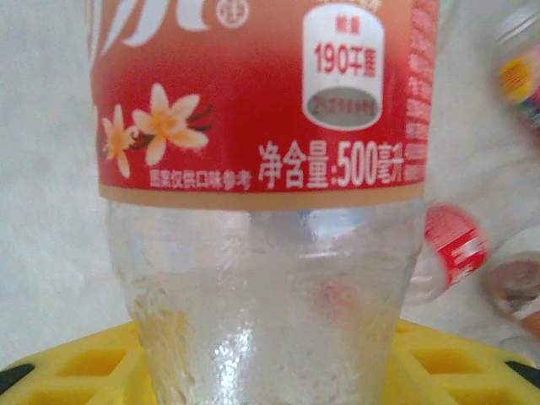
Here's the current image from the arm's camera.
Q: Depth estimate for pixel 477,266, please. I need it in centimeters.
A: Close to 25.6 centimeters.
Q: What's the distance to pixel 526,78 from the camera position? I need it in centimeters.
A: 31.7 centimeters.
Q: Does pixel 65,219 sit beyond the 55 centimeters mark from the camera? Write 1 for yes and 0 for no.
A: 0
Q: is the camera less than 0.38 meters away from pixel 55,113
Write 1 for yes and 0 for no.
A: 1
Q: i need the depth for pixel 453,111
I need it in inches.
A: About 13.4 inches.
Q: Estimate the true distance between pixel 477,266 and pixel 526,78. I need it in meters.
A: Approximately 0.201 meters.
